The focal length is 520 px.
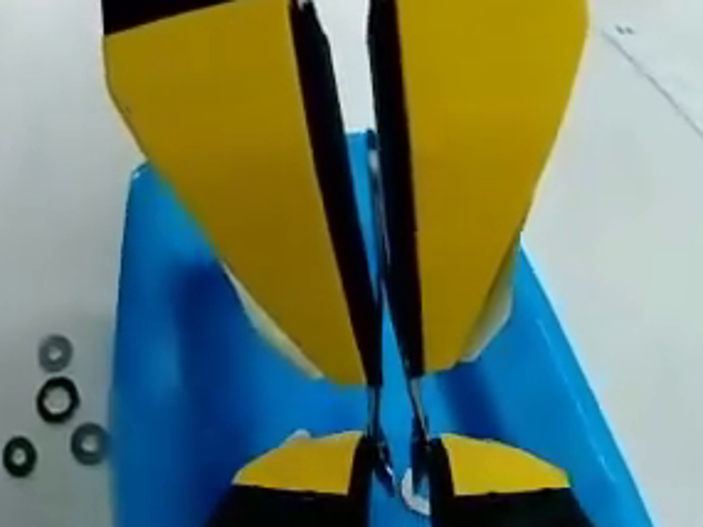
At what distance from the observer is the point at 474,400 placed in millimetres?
175

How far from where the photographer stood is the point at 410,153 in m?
0.054

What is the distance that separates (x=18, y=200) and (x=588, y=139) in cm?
31.9

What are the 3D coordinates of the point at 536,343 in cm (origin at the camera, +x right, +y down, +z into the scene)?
(5.2, 2.4, 14.1)

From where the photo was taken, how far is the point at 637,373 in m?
0.185

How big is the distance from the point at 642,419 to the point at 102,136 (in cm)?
29.8

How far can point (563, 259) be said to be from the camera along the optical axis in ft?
0.722

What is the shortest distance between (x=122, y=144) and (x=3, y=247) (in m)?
0.087

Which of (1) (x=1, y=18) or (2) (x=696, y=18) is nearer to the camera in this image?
(1) (x=1, y=18)

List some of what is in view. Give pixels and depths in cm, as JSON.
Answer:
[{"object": "tweezers", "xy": [341, 220], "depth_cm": 6.0}]

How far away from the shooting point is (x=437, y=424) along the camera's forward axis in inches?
6.78

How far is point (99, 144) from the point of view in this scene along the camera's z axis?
26.1 cm

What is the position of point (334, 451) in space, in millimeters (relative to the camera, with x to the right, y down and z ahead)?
(-4, 38, 100)

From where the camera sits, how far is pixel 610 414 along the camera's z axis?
0.572 ft

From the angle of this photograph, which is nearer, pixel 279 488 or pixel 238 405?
pixel 279 488

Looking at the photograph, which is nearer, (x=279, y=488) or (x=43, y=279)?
(x=279, y=488)

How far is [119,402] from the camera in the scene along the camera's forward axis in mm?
125

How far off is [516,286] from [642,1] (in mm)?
454
